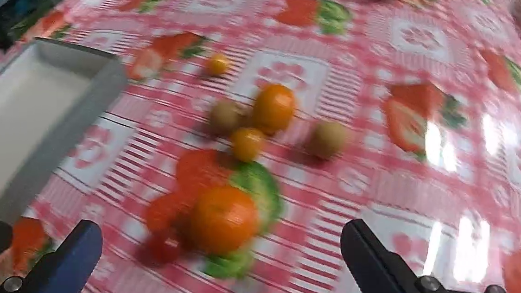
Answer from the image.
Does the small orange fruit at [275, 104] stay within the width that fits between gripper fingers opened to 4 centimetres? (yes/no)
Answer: Yes
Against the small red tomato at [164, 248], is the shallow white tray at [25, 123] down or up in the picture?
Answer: Up
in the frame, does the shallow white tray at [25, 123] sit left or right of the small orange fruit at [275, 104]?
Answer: Left
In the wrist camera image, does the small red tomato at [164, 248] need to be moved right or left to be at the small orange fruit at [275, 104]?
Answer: Right
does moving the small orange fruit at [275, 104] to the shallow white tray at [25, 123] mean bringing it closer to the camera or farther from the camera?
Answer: Farther
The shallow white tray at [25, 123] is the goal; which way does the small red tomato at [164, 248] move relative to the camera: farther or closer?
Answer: Farther
